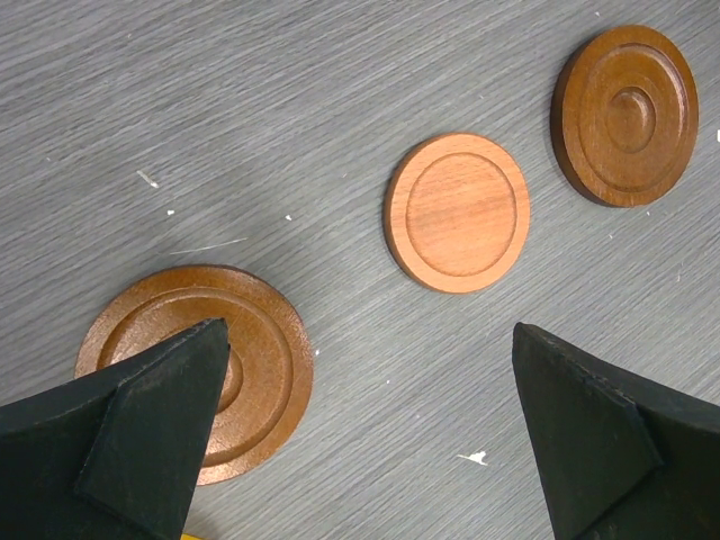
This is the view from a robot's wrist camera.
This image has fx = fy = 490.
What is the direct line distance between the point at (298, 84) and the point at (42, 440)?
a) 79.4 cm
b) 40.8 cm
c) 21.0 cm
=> c
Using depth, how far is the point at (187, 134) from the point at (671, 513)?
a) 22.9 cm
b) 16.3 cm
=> a
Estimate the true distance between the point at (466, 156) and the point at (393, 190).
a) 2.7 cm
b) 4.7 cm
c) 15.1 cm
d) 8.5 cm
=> b
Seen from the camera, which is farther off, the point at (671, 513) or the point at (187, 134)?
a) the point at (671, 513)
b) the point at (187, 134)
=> b
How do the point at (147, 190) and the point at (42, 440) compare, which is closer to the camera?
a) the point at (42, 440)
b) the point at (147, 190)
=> a
